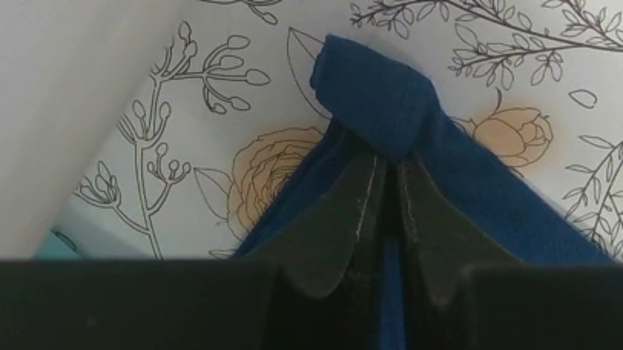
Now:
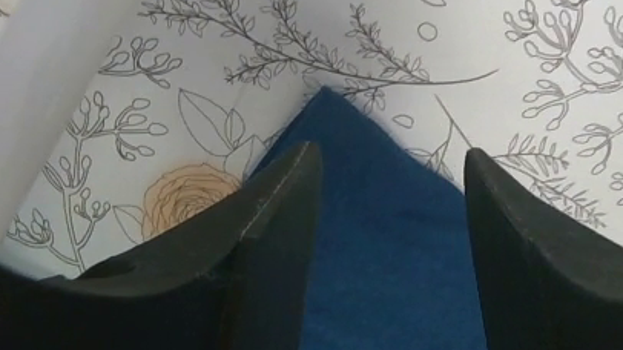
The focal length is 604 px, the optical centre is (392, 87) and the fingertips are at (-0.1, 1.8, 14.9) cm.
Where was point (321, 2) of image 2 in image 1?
out of view
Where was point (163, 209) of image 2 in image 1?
[255, 179]
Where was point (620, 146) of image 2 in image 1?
out of view
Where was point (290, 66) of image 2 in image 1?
[440, 10]
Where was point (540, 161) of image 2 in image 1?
out of view
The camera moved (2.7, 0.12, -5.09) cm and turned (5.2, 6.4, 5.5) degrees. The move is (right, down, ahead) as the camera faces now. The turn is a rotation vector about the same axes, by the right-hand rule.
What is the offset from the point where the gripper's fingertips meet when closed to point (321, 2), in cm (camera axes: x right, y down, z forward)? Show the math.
Same point in image 1: out of view, so can't triangulate
Depth ≈ 19.0 cm
Right of the camera = (x − centre x) × depth ÷ focal length = (321 − 392) × 19.0 ÷ 604 = -2.2 cm
Down from the camera = (y − centre y) × depth ÷ focal length = (2 − 87) × 19.0 ÷ 604 = -2.7 cm
From the fingertips = (right, down, depth) − fingertips = (-2.2, -2.7, 19.0) − (-0.1, 1.8, 14.9) = (-2.1, -4.5, 4.1) cm
Is that point where the fingertips would close? no
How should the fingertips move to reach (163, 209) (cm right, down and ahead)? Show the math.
Same point in image 1: (255, 179)
Lens distortion: small
Corrected for the turn = (255, 179) rotated by (-5.2, -6.4, -5.5) degrees = (191, 257)
Parallax in y = 257 − 209 = 48 px
Pixels from centre = 257 − 87 = 170 px
Depth = (focal length × move down − pixels from centre × move ahead) ÷ parallax = (604 × 0.12 − 170 × (-5.09)) ÷ 48 = (72.48 − (-865.3)) ÷ 48 = 937.78 ÷ 48 = 19.5 cm
Right of the camera = (x − centre x) × depth ÷ focal length = (163 − 392) × 19.5 ÷ 604 = -7.4 cm
Down from the camera = (y − centre y) × depth ÷ focal length = (209 − 87) × 19.5 ÷ 604 = 3.9 cm
From the fingertips = (right, down, depth) − fingertips = (-7.4, 3.9, 19.5) − (-0.1, 1.8, 14.9) = (-7.3, 2.1, 4.6) cm
Is that point where the fingertips would close? no
